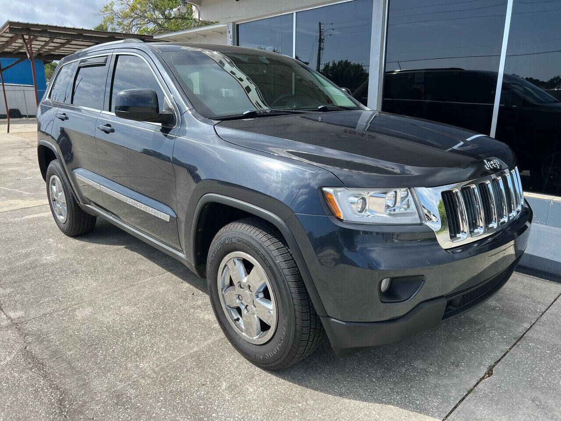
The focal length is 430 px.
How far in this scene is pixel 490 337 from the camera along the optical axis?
285cm

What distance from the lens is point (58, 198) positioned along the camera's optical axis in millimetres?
4621

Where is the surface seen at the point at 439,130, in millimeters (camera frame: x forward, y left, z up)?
(2756, -1014, 506)

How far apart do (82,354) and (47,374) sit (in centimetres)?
22

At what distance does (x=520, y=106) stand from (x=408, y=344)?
168 inches

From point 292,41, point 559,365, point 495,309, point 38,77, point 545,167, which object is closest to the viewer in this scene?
point 559,365

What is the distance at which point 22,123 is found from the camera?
21047 millimetres

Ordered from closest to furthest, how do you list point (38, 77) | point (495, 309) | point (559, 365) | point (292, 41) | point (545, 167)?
point (559, 365) < point (495, 309) < point (545, 167) < point (292, 41) < point (38, 77)

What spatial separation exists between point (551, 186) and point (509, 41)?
1.97 meters

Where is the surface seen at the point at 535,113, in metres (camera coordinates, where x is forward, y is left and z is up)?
(5.54, -3.27, 1.24)

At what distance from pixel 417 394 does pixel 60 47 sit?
58.2 feet

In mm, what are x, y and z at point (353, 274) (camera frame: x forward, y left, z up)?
(1927, -325, -286)

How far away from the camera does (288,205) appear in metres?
2.07

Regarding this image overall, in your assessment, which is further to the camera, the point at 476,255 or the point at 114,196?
the point at 114,196

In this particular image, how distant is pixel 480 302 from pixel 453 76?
4686mm

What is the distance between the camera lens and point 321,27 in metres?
8.16

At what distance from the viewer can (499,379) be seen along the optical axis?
96.0 inches

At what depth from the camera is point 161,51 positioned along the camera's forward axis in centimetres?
314

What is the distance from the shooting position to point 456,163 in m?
2.18

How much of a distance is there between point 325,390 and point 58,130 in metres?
3.60

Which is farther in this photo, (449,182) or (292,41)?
(292,41)

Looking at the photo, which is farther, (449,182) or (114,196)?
(114,196)

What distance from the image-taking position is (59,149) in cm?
429
